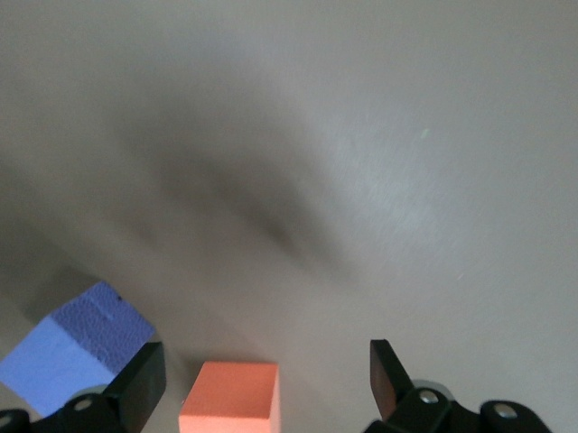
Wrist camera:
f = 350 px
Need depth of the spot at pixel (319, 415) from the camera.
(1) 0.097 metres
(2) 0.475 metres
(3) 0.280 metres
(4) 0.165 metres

(3)

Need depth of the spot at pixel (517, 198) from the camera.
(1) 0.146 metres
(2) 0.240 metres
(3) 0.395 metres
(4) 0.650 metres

(2)

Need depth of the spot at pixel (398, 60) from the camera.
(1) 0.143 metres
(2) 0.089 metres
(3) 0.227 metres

(3)

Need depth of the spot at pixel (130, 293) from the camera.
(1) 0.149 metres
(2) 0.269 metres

(2)

